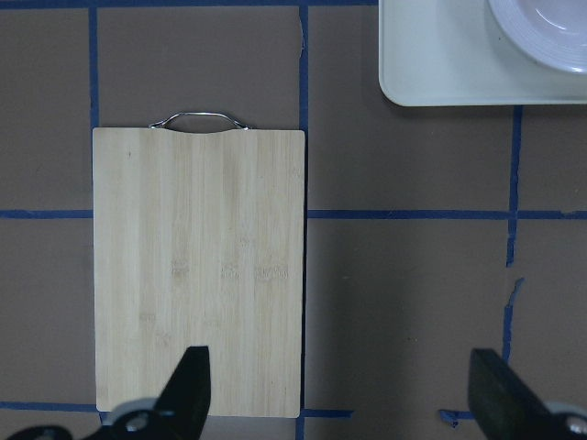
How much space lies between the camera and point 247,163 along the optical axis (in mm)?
482

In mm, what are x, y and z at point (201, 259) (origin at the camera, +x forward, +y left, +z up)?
(490, 109, -44)

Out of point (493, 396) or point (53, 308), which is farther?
point (53, 308)

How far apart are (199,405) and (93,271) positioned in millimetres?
426

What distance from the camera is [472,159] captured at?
0.48m

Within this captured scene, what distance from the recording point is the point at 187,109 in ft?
1.60

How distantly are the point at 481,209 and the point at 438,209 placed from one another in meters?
0.05

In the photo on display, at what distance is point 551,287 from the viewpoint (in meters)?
0.49

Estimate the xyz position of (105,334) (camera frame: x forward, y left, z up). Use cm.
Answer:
(50.0, 22.4, -13.2)

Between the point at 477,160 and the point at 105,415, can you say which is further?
the point at 105,415

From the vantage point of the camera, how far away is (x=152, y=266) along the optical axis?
493 mm

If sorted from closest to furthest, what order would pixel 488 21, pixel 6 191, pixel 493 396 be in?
pixel 493 396 → pixel 488 21 → pixel 6 191

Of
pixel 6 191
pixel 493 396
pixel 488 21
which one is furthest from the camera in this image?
pixel 6 191

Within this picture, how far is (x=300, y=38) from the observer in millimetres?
479

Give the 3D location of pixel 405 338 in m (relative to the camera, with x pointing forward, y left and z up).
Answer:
(0.497, -0.128, -0.137)

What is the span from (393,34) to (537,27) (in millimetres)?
159

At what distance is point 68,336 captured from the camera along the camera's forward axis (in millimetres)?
511

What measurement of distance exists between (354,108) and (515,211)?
21.7 centimetres

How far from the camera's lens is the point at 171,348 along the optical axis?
1.632ft

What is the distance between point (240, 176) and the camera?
48.3 centimetres

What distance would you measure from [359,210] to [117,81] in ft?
1.03

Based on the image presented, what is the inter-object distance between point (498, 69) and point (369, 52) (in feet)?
0.47
